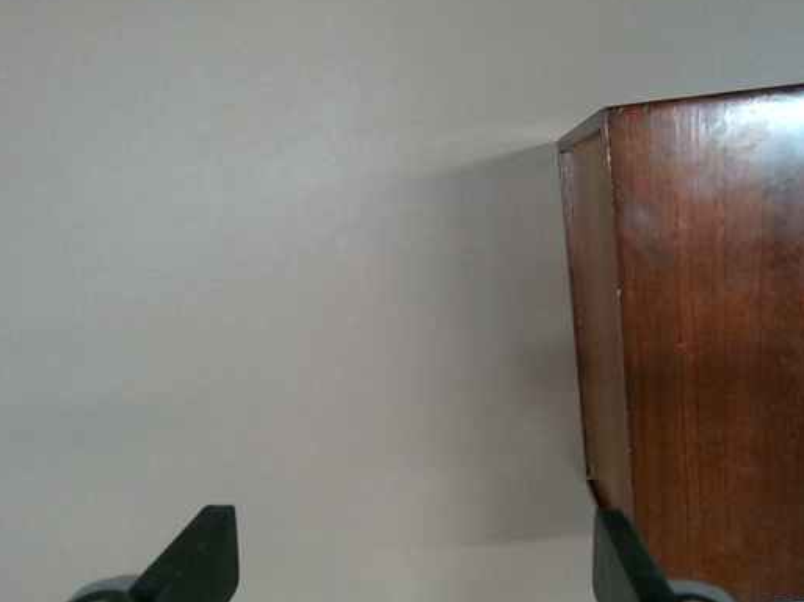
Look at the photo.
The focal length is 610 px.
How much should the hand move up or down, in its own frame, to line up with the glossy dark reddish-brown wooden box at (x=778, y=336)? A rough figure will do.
It's 3 centimetres up in the gripper's frame.

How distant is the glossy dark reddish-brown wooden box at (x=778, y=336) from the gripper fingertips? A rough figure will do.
It measures 31 centimetres.

